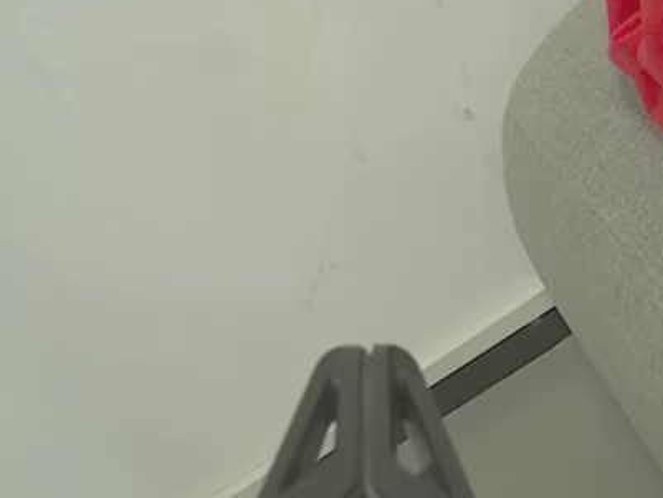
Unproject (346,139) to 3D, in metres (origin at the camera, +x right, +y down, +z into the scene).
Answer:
(0.013, -0.085, 0.657)

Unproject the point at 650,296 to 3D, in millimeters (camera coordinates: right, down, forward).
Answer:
(128, 19, 314)

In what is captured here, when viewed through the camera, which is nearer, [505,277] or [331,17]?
[331,17]

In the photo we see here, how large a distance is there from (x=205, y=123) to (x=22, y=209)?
16.2 cm

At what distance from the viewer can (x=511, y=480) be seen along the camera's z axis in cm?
69.3

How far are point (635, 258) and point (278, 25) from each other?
371mm

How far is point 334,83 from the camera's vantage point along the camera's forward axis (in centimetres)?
63.8

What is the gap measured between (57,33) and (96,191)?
0.392 feet

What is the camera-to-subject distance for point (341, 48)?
0.625 meters

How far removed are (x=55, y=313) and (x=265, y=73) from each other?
0.275m

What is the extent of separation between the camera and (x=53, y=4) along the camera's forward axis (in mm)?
600

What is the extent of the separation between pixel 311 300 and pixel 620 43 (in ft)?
1.407

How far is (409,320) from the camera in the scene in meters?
0.737

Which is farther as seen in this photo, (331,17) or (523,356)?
(523,356)

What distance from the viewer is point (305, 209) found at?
2.234ft

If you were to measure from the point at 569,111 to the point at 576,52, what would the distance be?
0.151 feet

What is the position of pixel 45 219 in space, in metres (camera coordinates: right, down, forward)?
(-0.226, -0.022, 0.670)

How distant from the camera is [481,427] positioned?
75.4cm

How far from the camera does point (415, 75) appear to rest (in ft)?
2.091

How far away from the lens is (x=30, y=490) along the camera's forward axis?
2.607 feet
